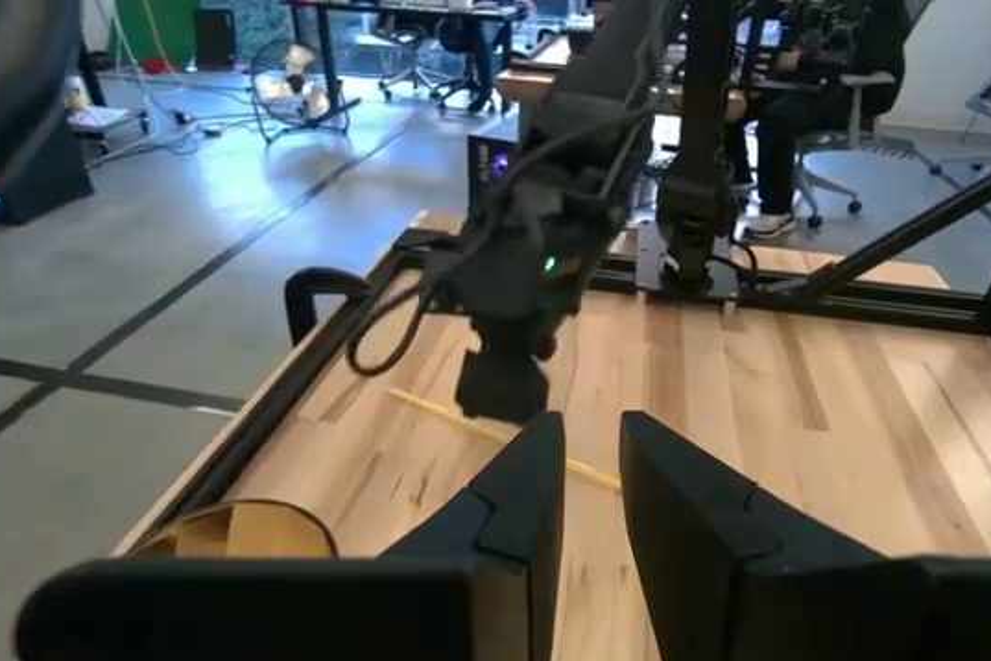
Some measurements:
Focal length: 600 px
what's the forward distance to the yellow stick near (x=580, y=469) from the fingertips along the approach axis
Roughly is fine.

That'd be 33 cm.

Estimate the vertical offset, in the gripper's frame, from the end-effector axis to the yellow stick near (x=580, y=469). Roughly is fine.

You need 22 cm down.

